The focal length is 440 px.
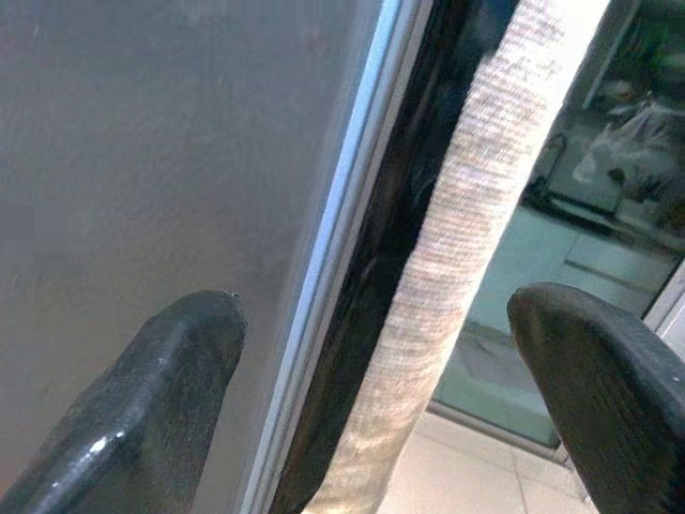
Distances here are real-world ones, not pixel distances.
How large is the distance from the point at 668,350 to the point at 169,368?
75 mm

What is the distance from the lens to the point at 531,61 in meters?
0.081

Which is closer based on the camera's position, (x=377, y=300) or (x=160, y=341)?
(x=160, y=341)

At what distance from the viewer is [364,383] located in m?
0.107

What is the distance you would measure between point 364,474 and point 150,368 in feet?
0.267

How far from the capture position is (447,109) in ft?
0.272

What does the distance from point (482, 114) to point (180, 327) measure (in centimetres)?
6.7

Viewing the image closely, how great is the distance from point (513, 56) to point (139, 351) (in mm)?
81

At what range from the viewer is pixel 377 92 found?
88mm

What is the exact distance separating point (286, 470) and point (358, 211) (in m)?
0.077

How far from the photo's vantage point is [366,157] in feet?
0.303

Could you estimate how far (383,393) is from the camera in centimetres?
10.8

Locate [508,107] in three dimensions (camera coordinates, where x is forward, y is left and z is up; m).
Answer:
(0.084, -0.031, 0.030)

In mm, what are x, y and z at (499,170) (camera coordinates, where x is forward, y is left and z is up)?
(89, -31, 19)

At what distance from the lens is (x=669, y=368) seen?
6.2 cm

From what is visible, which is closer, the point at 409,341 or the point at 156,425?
the point at 156,425

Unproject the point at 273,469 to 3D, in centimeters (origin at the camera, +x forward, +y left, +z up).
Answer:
(12.4, 2.2, -5.9)

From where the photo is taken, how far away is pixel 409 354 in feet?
0.341

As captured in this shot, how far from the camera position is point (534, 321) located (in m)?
0.093

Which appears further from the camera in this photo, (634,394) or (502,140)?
(502,140)

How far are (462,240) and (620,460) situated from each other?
0.153ft
